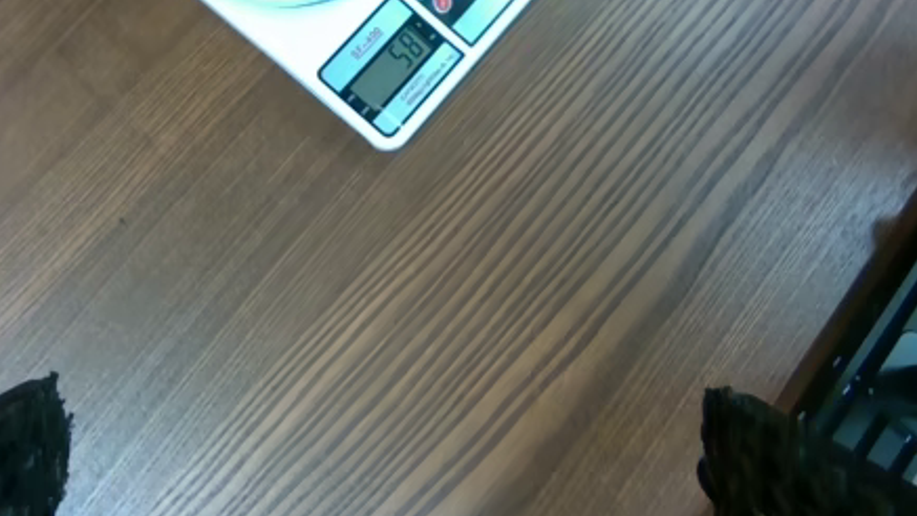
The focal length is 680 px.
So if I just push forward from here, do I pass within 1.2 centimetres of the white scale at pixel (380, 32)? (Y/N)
N
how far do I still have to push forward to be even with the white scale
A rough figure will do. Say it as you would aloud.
thirty-one centimetres
